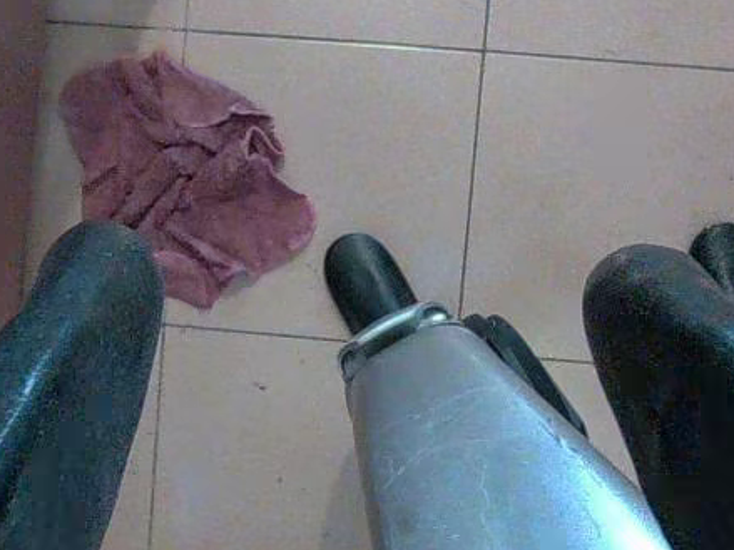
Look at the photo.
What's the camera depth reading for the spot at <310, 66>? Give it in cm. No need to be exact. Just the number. 65
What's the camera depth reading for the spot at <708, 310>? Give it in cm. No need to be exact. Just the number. 8
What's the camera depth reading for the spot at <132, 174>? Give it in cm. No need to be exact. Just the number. 65
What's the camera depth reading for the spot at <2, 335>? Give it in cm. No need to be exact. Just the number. 7
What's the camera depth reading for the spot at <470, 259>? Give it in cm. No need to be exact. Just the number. 68
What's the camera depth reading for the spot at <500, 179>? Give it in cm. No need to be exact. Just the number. 67
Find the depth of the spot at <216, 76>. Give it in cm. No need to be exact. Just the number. 65
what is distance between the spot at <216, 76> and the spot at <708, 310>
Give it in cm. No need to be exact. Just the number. 64
